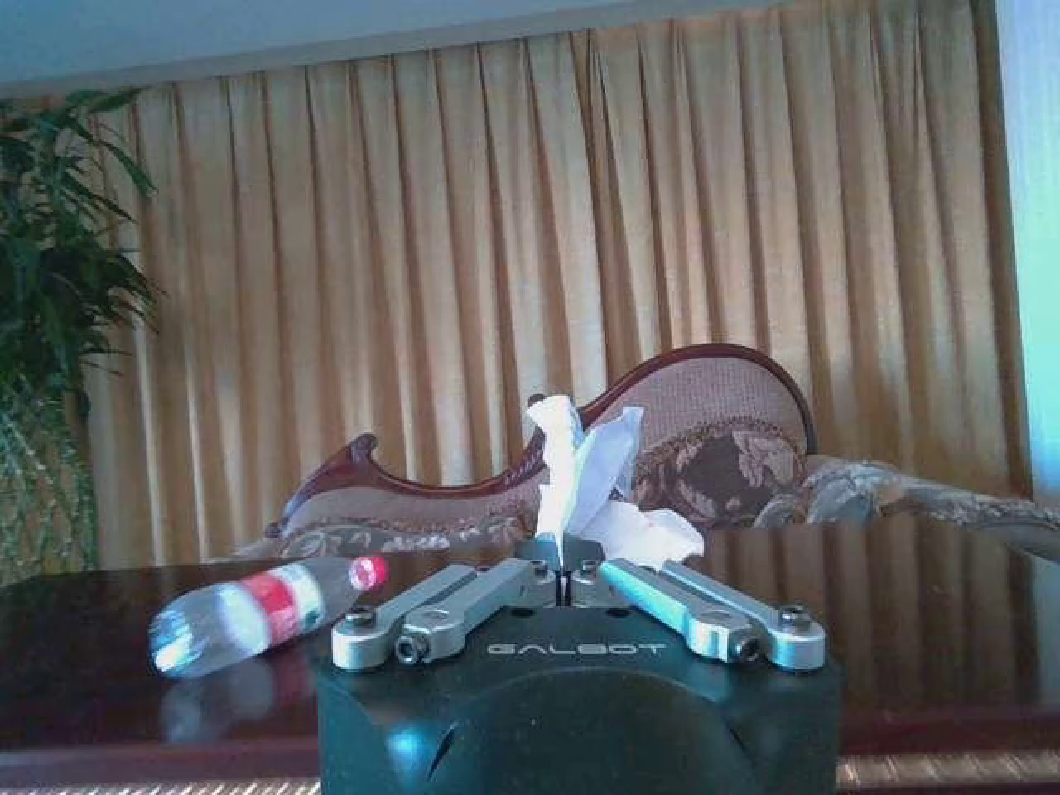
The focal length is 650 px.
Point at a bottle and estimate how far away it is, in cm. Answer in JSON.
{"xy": [247, 616], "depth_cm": 51.0}
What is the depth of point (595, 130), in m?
2.514
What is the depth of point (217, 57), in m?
2.401
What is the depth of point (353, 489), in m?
1.998
